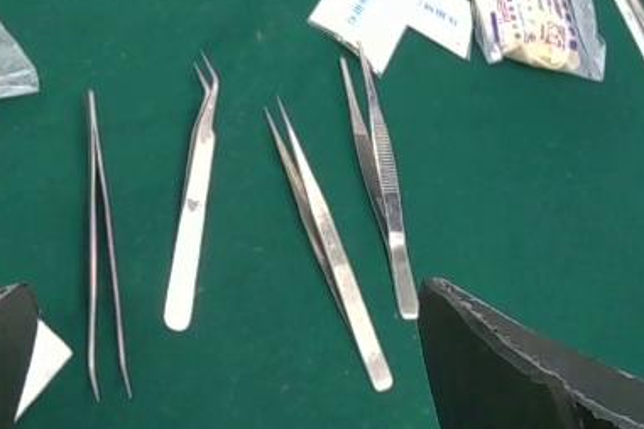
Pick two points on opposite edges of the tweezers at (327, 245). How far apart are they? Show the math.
Real size ≈ 10.9 cm
Edge pixels: (292, 154), (384, 391)
Apparent size = √((384 − 292)² + (391 − 154)²) = 254 px
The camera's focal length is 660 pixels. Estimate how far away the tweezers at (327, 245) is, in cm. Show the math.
Distance from the camera = focal length × real size / apparent size = 660 × 10.9 / 254 = 28.3 cm
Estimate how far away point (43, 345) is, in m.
0.224
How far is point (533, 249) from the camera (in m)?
0.341
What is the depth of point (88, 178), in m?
0.256
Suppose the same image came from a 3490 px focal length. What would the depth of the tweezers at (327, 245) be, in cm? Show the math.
Distance from the camera = focal length × real size / apparent size = 3490 × 10.9 / 254 = 149.8 cm
